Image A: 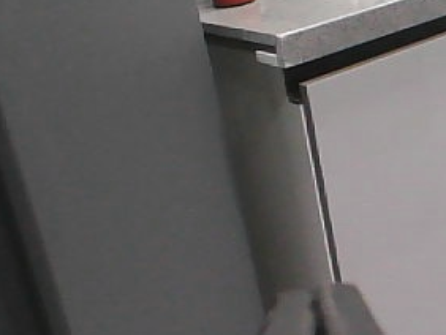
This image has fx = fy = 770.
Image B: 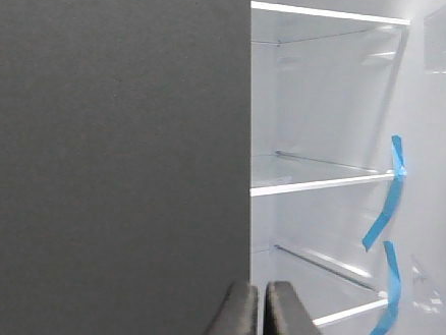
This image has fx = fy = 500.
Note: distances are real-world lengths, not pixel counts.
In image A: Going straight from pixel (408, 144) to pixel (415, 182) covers 0.058 metres.
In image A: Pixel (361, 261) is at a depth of 1.057 metres.
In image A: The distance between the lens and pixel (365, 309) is 0.101 metres.
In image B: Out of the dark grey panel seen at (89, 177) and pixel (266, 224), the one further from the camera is pixel (266, 224).
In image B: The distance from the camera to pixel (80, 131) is 0.374 metres.
